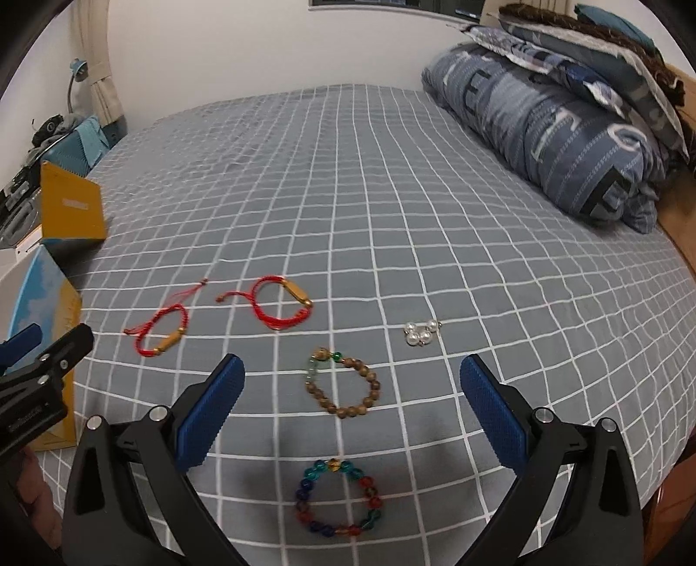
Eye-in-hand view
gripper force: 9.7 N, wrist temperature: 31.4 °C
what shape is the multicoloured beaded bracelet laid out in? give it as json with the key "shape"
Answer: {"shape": "circle"}
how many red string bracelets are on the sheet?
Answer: there are two red string bracelets.
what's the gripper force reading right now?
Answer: 9.7 N
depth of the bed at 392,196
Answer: 41.5 cm
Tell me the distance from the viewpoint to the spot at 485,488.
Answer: 14.4 cm
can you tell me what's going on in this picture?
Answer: a robot's black and blue gripper fingers are reaching over a bed with a grey checked sheet, where some bracelets and a small pearly piece are laid out, with folded bedding at the back right.
